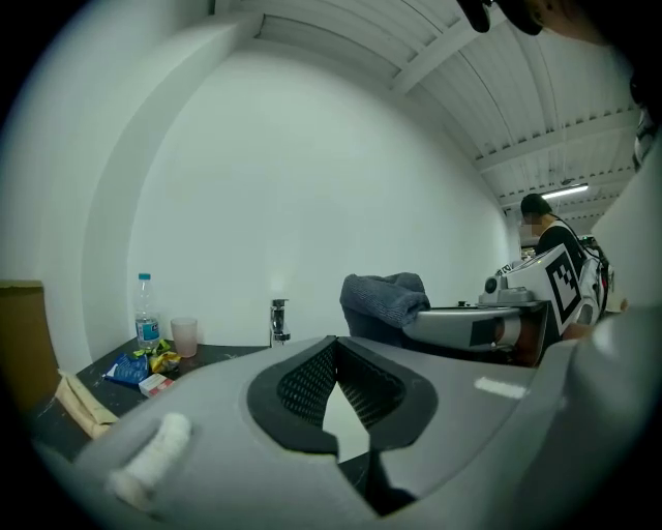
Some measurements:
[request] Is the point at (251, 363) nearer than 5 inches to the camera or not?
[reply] yes
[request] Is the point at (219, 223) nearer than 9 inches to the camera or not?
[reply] no
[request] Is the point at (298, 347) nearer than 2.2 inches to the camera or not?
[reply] no
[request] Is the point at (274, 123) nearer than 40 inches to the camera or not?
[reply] yes
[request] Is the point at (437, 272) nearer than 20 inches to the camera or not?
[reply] no
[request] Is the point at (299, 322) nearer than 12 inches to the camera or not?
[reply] no
